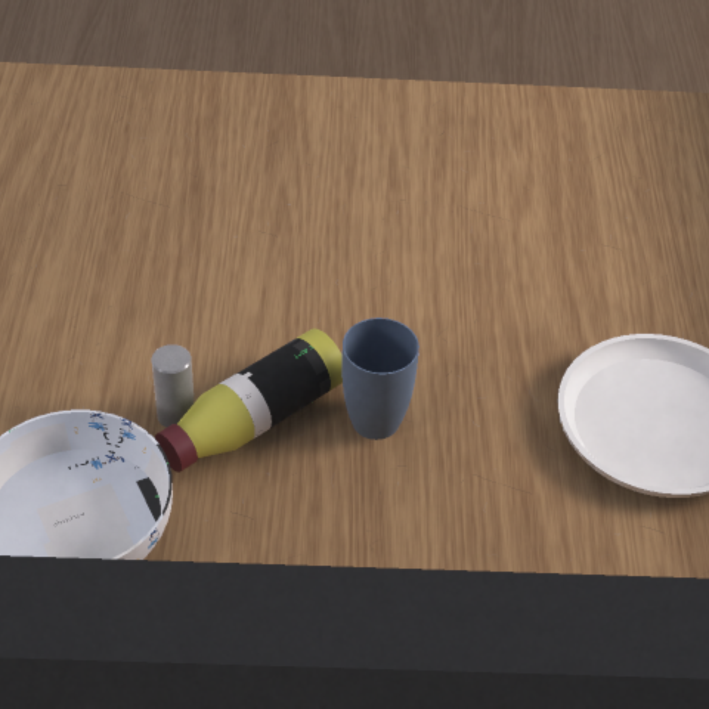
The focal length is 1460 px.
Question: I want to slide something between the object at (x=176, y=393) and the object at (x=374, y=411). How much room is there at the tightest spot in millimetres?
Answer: 101

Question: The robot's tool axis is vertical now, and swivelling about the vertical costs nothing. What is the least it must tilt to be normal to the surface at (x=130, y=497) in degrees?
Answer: 0

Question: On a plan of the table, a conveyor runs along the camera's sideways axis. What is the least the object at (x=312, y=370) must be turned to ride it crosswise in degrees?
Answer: 47

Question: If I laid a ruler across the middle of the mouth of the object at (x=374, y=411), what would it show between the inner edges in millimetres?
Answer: 49

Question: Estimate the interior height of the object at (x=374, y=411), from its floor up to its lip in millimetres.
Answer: 71

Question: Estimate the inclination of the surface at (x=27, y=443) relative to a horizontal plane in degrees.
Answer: 77

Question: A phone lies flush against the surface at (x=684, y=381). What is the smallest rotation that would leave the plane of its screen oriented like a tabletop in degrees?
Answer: 0

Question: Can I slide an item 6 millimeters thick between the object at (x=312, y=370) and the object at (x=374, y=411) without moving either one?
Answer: Yes

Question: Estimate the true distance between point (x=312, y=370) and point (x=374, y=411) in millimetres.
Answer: 56

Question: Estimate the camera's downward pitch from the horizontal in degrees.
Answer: 48

